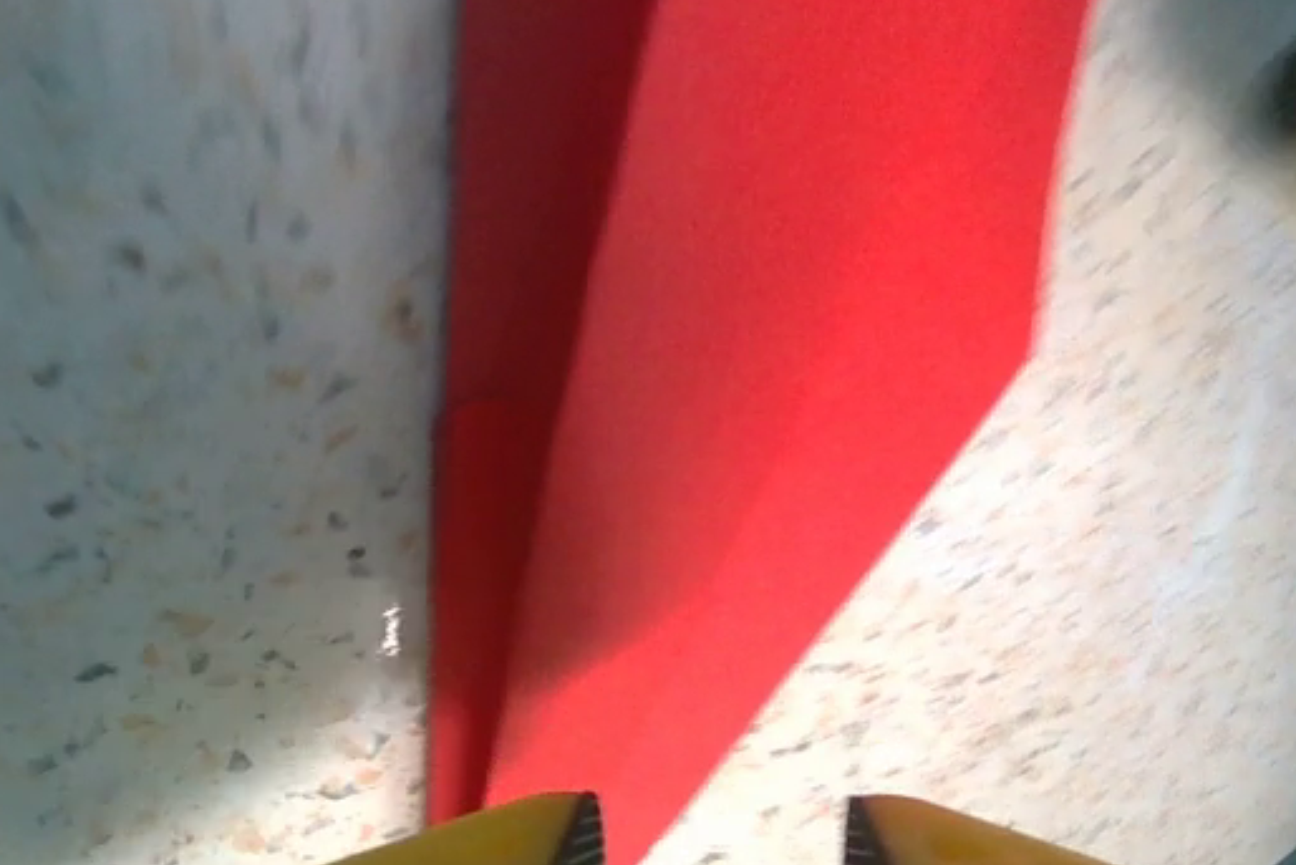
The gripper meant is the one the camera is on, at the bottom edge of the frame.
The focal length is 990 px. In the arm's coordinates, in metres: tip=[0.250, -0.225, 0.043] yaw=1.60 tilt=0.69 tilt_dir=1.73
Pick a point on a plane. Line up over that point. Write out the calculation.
Plane: pixel (760, 255)
Spot straight below the gripper: (544, 684)
Gap right in the picture: about 0.032 m
Gap up in the picture: about 0.047 m
Picture right, in the arm's axes = (cos(yaw), sin(yaw)) = (cos(1.60), sin(1.60)) = (-0.029, 1.000)
Picture up, in the arm's axes = (-sin(yaw), cos(yaw)) = (-1.000, -0.029)
Move = gap right * picture right + gap up * picture up = 0.032 * (-0.029, 1.000) + 0.047 * (-1.000, -0.029) = (-0.048, 0.031) m
Goal = tip + move = (0.250, -0.225) + (-0.048, 0.031) = (0.202, -0.194) m
Length of the move = sqrt((-0.048)^2 + 0.031^2) = 0.057 m
Lined up already (within 0.02 m)? 0.057 >= 0.02, so no
